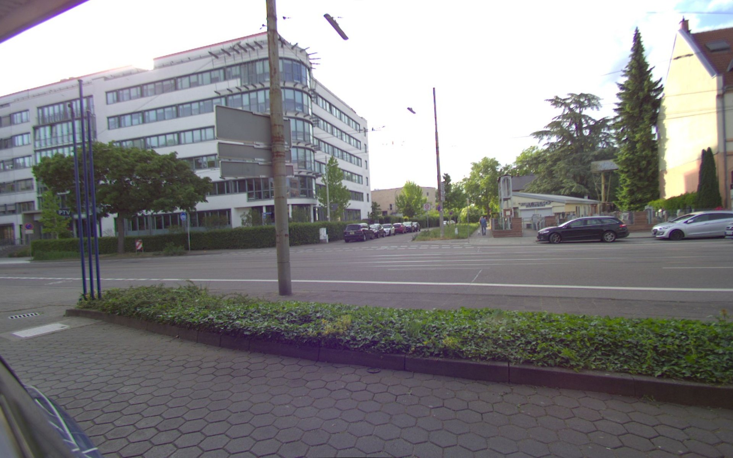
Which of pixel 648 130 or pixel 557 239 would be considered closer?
pixel 557 239

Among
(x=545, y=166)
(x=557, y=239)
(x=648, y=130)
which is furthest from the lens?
(x=545, y=166)

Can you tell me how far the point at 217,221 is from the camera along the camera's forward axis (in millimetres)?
40312

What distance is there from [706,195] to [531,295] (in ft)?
90.6

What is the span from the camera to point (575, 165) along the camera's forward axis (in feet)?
232

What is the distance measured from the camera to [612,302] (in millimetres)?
6983

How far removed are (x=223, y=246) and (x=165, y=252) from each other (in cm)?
461

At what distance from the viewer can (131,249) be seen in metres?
37.1

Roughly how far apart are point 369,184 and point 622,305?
68848mm

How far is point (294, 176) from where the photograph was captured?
32.7 feet

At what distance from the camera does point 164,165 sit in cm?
3041

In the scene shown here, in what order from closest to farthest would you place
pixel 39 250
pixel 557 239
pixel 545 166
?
1. pixel 557 239
2. pixel 39 250
3. pixel 545 166

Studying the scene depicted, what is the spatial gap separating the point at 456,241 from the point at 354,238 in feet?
30.6

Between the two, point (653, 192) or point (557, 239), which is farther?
point (653, 192)

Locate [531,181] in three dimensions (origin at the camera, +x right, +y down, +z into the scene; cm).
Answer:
(3402, -885, 7590)

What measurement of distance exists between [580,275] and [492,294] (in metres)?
3.94

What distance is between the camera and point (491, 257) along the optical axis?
1594 cm

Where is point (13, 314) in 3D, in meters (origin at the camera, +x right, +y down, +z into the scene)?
(-8.19, 1.99, 8.97)

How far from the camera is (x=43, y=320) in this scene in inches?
310

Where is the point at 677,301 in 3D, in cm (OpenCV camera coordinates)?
(564, 128, 677)

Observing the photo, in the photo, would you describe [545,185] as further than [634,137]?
Yes

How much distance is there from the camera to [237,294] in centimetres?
1023

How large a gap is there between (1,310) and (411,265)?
12.3 metres
